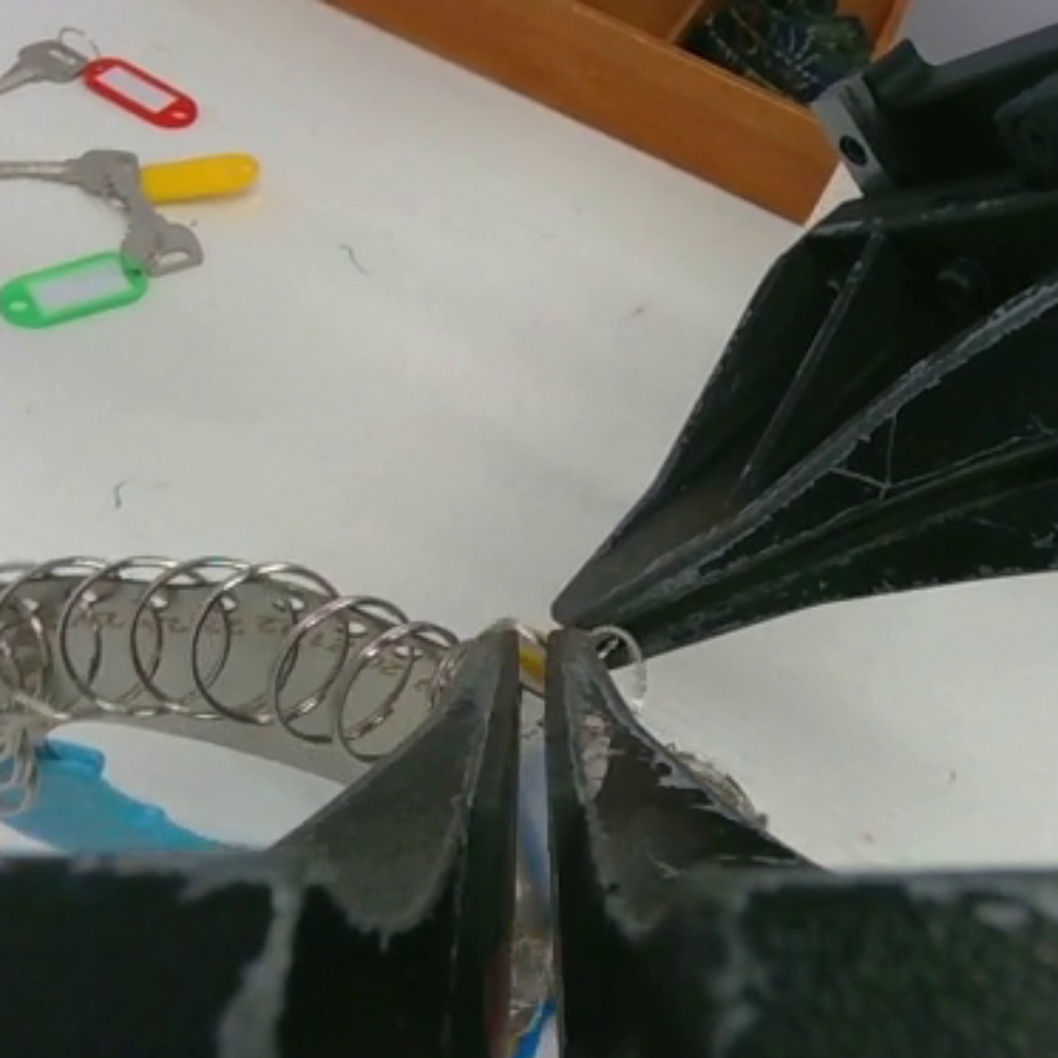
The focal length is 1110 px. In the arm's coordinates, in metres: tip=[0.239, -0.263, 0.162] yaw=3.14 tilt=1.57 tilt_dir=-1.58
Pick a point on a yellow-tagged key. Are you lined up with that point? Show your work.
Yellow-tagged key: pixel (194, 177)
Going straight down, the gripper lands at: (401, 979)
Gap right in the picture ≈ -0.096 m
Gap up in the picture ≈ 0.270 m
Picture right, in the arm's axes = (cos(yaw), sin(yaw)) = (cos(3.14), sin(3.14)) = (-1.000, 0.002)
Picture up, in the arm's axes = (-sin(yaw), cos(yaw)) = (-0.002, -1.000)
Move = gap right × picture right + gap up × picture up = -0.096 × (-1.000, 0.002) + 0.270 × (-0.002, -1.000) = (0.095, -0.270) m
New position = tip + move = (0.239, -0.263) + (0.095, -0.270) = (0.334, -0.533) m
Distance to move = √(0.095² + (-0.270)²) = 0.286 m
Lined up (within 0.02 m)? 0.286 ≥ 0.02, so no
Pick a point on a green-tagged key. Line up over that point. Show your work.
Green-tagged key: pixel (72, 287)
Going straight down, the gripper lands at: (401, 979)
Gap right in the picture ≈ -0.124 m
Gap up in the picture ≈ 0.208 m
Picture right, in the arm's axes = (cos(yaw), sin(yaw)) = (cos(3.14), sin(3.14)) = (-1.000, 0.002)
Picture up, in the arm's axes = (-sin(yaw), cos(yaw)) = (-0.002, -1.000)
Move = gap right × picture right + gap up × picture up = -0.124 × (-1.000, 0.002) + 0.208 × (-0.002, -1.000) = (0.124, -0.208) m
New position = tip + move = (0.239, -0.263) + (0.124, -0.208) = (0.363, -0.471) m
Distance to move = √(0.124² + (-0.208)²) = 0.242 m
Lined up before moving (within 0.02 m)? 0.242 ≥ 0.02, so no
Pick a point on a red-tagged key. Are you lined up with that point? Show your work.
Red-tagged key: pixel (140, 92)
Going straight down, the gripper lands at: (401, 979)
Gap right in the picture ≈ -0.128 m
Gap up in the picture ≈ 0.324 m
Picture right, in the arm's axes = (cos(yaw), sin(yaw)) = (cos(3.14), sin(3.14)) = (-1.000, 0.002)
Picture up, in the arm's axes = (-sin(yaw), cos(yaw)) = (-0.002, -1.000)
Move = gap right × picture right + gap up × picture up = -0.128 × (-1.000, 0.002) + 0.324 × (-0.002, -1.000) = (0.127, -0.324) m
New position = tip + move = (0.239, -0.263) + (0.127, -0.324) = (0.366, -0.587) m
Distance to move = √(0.127² + (-0.324)²) = 0.348 m
Lined up (within 0.02 m)? 0.348 ≥ 0.02, so no
